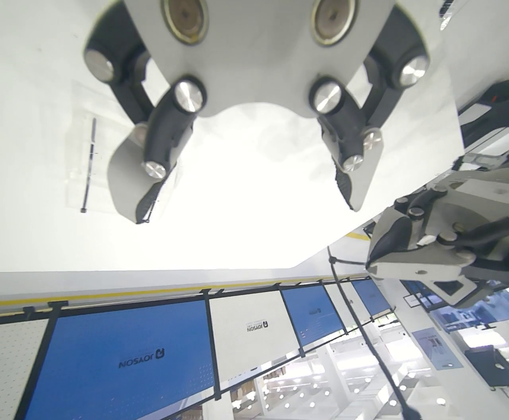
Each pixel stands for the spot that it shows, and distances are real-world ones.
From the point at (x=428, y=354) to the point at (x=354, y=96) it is 4.9 m.
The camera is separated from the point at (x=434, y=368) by 3.0 m.
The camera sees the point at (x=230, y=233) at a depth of 0.4 m.
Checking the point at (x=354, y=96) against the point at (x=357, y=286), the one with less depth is the point at (x=354, y=96).
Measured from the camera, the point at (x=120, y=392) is 1.5 m away.
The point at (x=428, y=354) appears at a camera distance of 3.0 m.
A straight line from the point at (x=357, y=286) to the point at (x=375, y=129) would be 4.8 m long.
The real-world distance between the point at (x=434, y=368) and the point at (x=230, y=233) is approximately 4.8 m.
